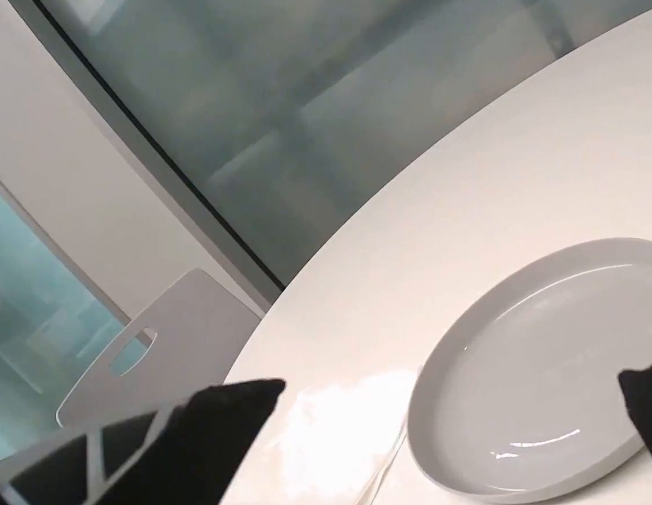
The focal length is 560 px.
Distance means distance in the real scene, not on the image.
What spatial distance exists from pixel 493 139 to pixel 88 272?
133.0 centimetres

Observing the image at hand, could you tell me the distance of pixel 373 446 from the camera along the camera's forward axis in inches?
14.67

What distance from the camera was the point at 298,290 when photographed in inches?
30.73

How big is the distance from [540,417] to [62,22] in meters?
1.41

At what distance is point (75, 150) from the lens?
1419 mm

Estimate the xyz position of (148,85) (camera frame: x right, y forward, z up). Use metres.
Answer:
(-0.414, 1.329, 0.383)

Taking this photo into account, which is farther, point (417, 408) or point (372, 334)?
point (372, 334)

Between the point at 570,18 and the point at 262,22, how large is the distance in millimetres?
606

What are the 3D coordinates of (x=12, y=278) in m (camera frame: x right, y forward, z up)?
(-1.147, 2.131, -0.093)

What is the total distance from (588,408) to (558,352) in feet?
0.18

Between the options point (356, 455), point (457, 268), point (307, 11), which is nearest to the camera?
point (356, 455)

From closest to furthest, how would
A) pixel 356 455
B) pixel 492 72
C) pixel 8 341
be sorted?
pixel 356 455
pixel 492 72
pixel 8 341

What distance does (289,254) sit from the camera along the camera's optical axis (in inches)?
58.03

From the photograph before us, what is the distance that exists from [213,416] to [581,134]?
54.9 cm

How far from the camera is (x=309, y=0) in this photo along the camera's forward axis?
3.531 feet

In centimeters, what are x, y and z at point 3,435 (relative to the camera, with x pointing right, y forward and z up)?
(-178.0, 312.6, -99.0)

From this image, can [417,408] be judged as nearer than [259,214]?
Yes

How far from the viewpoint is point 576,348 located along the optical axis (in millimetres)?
298

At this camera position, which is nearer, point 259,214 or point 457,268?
point 457,268

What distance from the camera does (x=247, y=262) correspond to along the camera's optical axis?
147.5cm

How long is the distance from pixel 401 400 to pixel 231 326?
0.95 meters

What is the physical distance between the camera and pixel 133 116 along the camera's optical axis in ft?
4.58

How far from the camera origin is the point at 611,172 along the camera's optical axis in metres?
0.43
